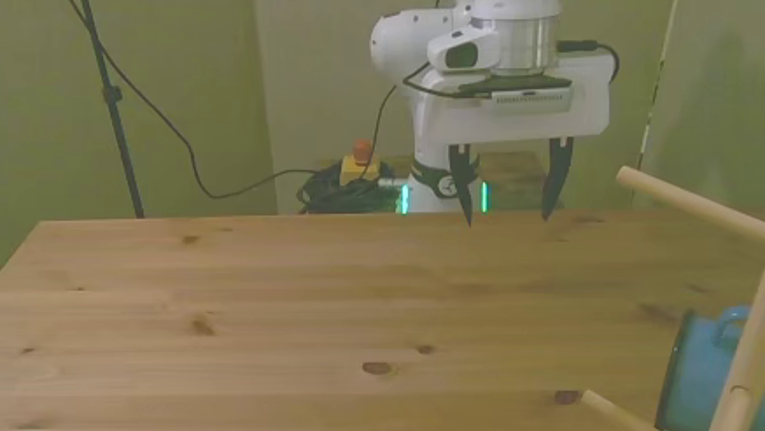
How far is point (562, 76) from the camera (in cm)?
69.7
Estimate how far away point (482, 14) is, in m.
0.666
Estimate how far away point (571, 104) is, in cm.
71.0
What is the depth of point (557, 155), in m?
0.741
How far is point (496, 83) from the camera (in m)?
0.695
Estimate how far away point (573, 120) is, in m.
0.717
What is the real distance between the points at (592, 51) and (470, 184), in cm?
18.0
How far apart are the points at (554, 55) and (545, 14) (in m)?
0.043
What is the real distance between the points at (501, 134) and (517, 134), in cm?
1.6
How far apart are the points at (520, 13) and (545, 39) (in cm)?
3.6
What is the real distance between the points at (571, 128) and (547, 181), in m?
0.065
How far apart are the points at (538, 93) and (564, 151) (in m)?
0.073
